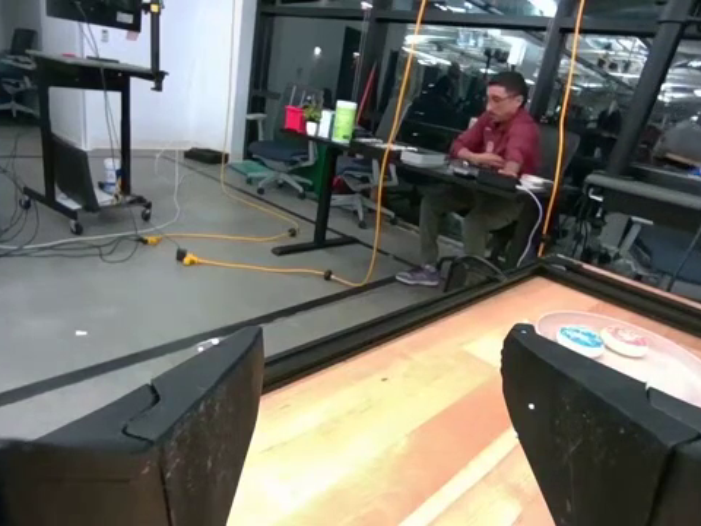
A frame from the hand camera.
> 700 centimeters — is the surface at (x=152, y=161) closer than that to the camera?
yes
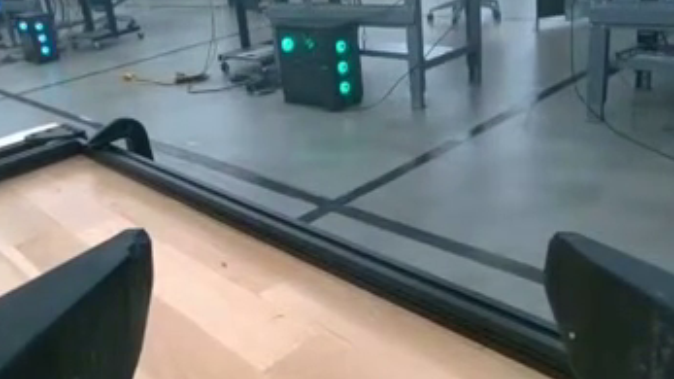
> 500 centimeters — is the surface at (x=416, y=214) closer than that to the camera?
yes
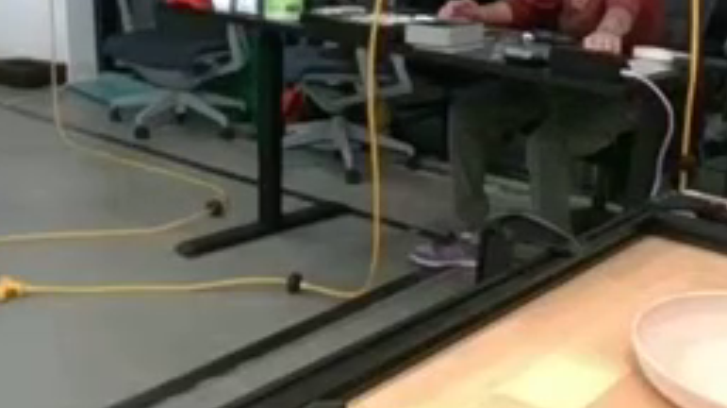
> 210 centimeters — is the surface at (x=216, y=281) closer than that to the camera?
no
